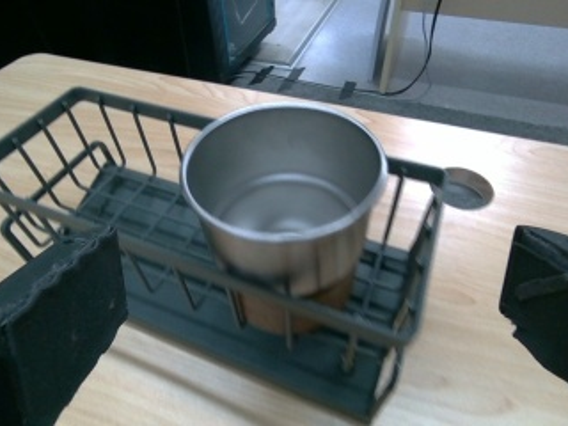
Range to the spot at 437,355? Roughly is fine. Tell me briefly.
I'd estimate 227 mm.
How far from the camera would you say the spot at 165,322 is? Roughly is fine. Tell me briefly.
The spot at 165,322 sits about 230 mm away.
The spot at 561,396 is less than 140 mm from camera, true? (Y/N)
N
